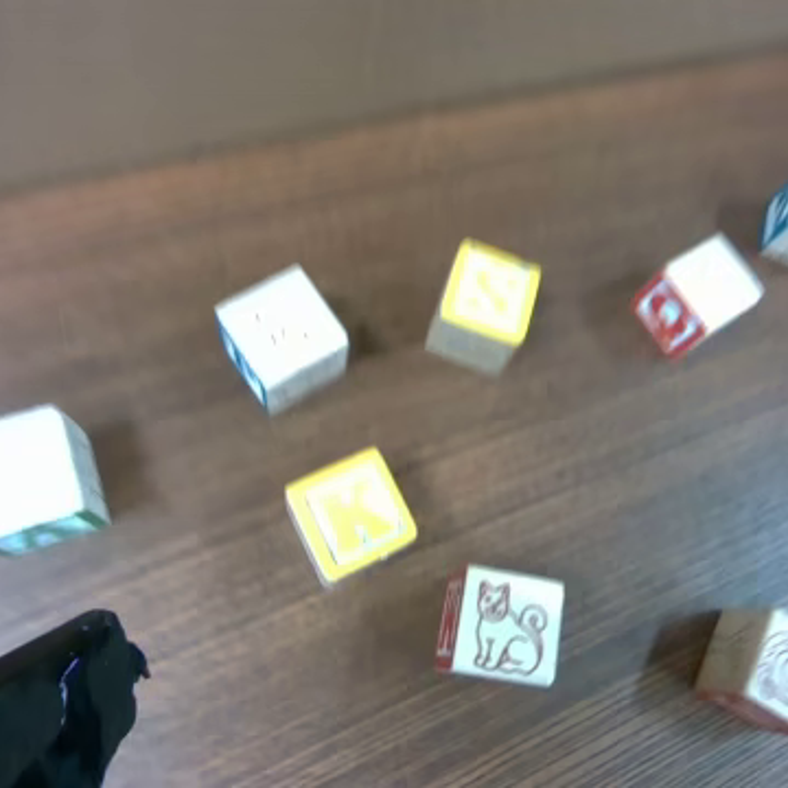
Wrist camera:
how much do we shift the wrist sideways to center the fingers on the yellow cube at pixel 349,511
Give it in m.
0.038 metres left, roughly.
What's the distance from my viewpoint to the yellow cube at pixel 349,511? Give it in m.
I'd say 0.210 metres.
how far is the hand from the white cube at pixel 18,458 at the finger tips
Give it in m.
It's 0.161 metres.
